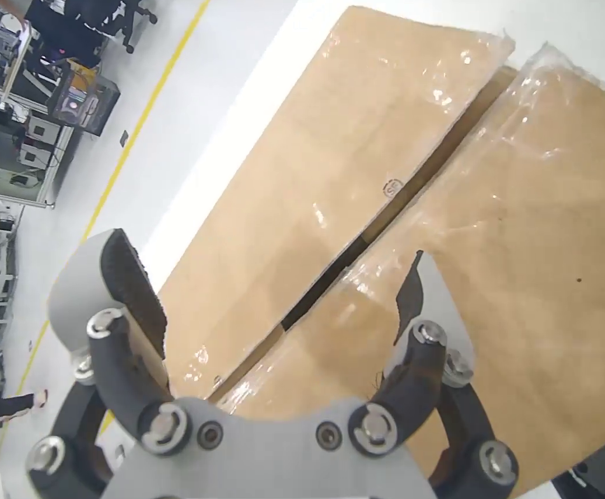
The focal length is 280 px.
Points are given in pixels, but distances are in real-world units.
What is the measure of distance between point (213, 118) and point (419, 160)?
5.137 feet

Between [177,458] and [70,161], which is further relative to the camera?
[70,161]

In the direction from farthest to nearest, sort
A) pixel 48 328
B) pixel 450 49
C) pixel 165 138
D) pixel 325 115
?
pixel 48 328 > pixel 165 138 > pixel 325 115 > pixel 450 49

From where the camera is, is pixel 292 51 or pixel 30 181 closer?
pixel 292 51

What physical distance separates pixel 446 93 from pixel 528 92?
3.5 cm

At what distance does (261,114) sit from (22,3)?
3333 mm

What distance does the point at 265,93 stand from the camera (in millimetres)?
435

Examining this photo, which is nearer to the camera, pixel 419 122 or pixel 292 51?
pixel 419 122

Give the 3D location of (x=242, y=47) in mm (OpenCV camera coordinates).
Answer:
(-315, -1076, 1387)

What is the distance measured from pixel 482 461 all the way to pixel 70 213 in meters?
3.285

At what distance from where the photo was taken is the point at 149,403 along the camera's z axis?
6.2cm

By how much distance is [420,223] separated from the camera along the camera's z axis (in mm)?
144

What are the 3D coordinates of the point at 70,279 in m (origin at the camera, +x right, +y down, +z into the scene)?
(-0.077, 0.010, 0.083)

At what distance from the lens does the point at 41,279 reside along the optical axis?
2.655m

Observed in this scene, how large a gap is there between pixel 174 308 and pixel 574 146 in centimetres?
28.1

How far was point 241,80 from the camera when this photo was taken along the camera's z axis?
136.5cm

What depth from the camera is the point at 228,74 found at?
1419 millimetres

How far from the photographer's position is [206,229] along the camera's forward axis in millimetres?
232

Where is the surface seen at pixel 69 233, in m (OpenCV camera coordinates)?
(-2.207, -0.143, 2.365)

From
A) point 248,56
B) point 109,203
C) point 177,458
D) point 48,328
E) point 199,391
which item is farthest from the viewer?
point 48,328

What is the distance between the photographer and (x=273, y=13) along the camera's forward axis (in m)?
1.294

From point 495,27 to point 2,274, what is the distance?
4.927m

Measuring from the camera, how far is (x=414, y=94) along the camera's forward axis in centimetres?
14.7
